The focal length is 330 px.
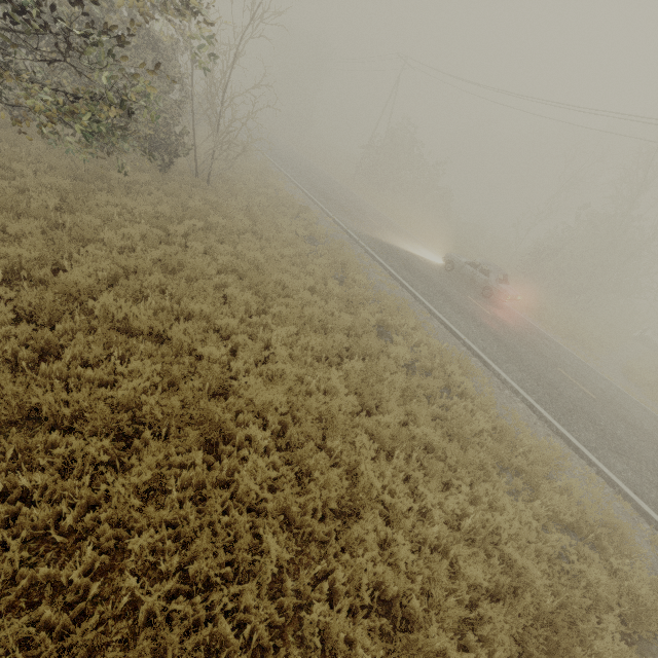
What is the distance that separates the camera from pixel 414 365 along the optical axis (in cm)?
930

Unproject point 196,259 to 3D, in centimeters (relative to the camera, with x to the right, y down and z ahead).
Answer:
(-354, -186, 880)

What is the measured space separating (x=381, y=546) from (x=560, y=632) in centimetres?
238

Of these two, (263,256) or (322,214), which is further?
(322,214)

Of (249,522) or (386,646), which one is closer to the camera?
(386,646)

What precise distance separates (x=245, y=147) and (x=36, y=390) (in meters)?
13.6

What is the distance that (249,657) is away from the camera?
3340 millimetres

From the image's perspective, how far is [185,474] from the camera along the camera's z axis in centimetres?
442

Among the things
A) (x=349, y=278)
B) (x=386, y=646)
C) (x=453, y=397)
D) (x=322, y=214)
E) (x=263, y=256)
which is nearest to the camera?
(x=386, y=646)

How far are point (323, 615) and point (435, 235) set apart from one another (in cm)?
2527

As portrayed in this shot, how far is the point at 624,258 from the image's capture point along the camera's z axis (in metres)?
22.3

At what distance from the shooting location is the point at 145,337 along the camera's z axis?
245 inches

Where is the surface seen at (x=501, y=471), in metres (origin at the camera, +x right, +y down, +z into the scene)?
(3.69, 3.05, 7.05)

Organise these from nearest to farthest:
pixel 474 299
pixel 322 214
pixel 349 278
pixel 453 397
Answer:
1. pixel 453 397
2. pixel 349 278
3. pixel 474 299
4. pixel 322 214

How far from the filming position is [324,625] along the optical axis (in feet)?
12.3

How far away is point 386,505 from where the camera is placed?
5.00 metres

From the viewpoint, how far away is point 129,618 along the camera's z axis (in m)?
3.36

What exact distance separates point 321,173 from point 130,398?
31.1m

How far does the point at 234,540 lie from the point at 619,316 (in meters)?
34.0

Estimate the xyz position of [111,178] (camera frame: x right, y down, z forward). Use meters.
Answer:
(-7.26, -5.03, 10.98)

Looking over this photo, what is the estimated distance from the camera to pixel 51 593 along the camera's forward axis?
3303 millimetres

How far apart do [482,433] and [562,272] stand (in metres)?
24.7

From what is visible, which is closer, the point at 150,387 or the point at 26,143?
the point at 150,387
